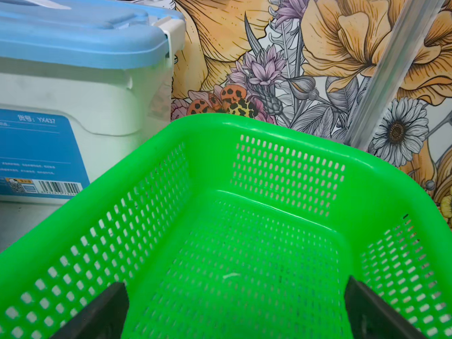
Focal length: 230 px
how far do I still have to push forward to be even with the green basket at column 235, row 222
Around 150 millimeters

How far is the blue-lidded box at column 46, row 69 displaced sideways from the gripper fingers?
Left: 142 millimeters

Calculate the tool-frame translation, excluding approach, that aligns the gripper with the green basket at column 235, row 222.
Left: 4 millimeters, then down: 94 millimeters

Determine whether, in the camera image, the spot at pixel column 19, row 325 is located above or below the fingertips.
Below

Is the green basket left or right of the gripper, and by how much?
Left: 4 millimeters

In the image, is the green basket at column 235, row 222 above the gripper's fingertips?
Yes

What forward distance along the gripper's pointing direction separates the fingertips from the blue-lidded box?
Around 113 millimeters

